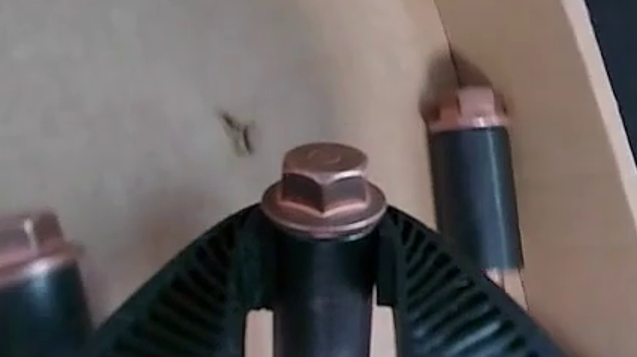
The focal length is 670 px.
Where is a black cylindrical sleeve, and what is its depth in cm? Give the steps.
Location: (322, 302)
Endpoints: (274, 316), (371, 317)
Apparent span = sqrt((371 - 274)^2 + (317 - 316)^2) = 97 px
Physical span: about 1.7 cm
Depth = focal length * physical span / apparent span = 670 * 1.7 / 97 = 11.7 cm
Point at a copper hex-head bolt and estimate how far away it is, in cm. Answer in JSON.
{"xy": [322, 188], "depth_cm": 11.0}
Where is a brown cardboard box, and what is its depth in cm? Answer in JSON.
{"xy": [527, 41], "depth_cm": 16.6}
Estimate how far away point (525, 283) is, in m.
0.186
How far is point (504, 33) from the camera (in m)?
0.171
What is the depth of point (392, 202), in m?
0.168
